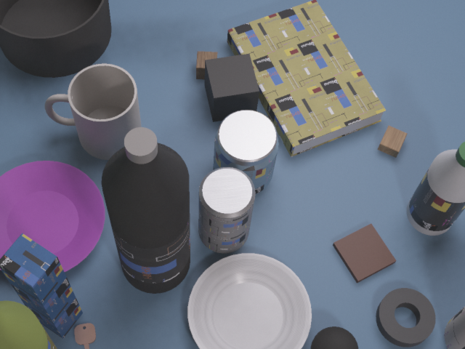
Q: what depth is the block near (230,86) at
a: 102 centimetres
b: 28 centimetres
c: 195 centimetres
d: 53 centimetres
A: a
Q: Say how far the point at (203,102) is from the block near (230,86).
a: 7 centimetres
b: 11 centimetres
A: a
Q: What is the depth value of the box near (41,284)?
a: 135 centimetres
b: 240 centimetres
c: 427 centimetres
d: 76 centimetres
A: d
